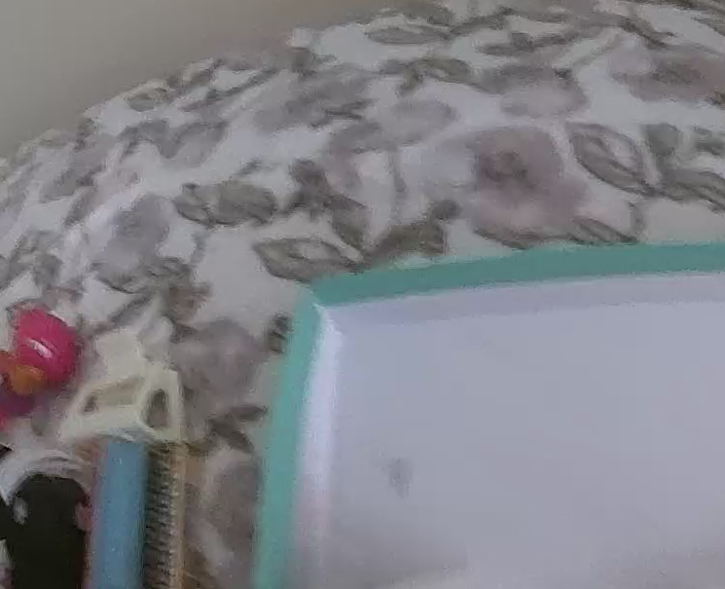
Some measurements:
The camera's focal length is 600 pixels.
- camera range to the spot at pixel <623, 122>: 265 mm
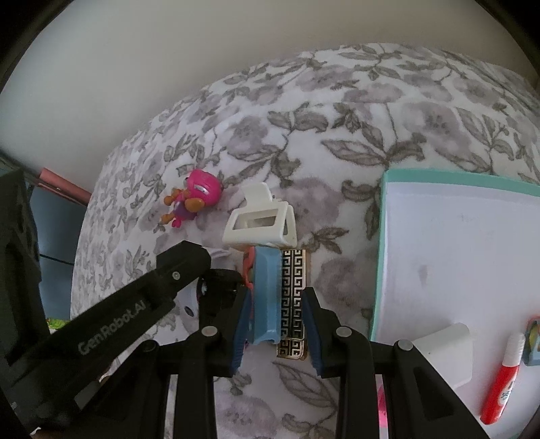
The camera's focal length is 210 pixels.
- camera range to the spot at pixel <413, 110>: 141 mm
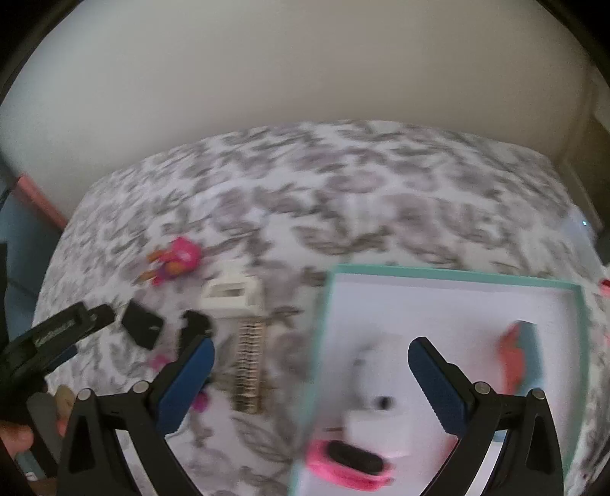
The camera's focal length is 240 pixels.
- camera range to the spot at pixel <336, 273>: 189 mm
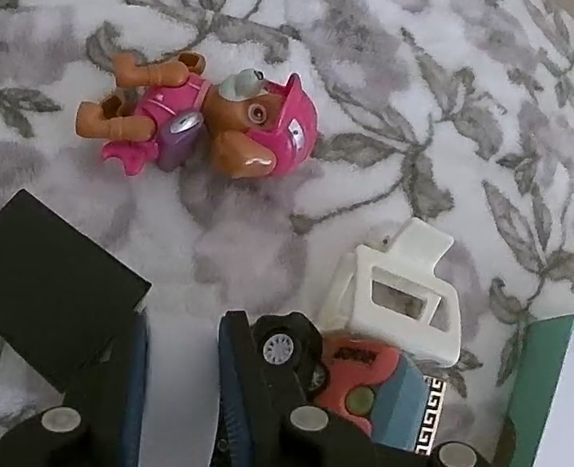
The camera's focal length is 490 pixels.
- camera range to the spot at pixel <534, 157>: 261 mm
